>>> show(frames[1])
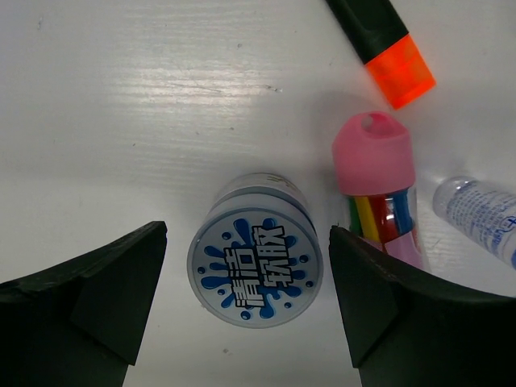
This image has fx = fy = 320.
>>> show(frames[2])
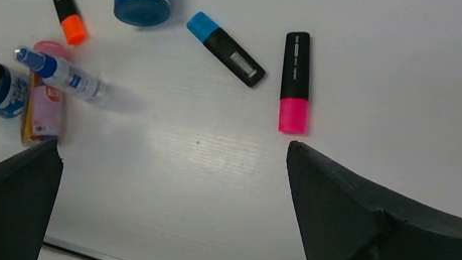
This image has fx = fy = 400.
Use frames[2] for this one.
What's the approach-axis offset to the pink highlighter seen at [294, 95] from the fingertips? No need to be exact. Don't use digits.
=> Seventeen centimetres.
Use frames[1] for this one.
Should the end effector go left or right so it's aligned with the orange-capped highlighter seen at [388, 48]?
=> Right.
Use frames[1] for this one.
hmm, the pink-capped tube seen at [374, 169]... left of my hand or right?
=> Right.
